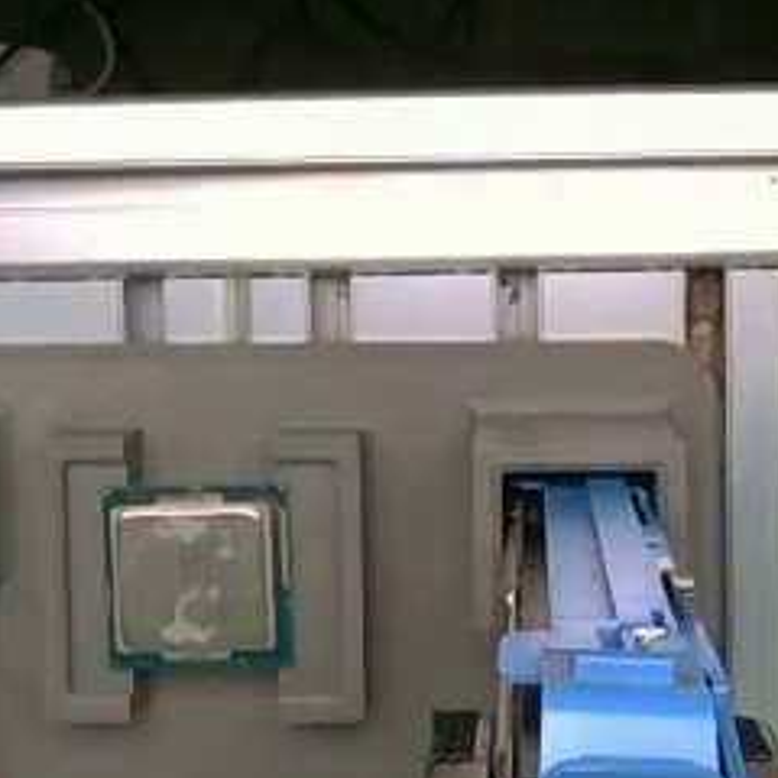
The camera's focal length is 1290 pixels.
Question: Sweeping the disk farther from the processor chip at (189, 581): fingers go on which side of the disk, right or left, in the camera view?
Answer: left

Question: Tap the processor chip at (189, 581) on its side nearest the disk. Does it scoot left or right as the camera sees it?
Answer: left

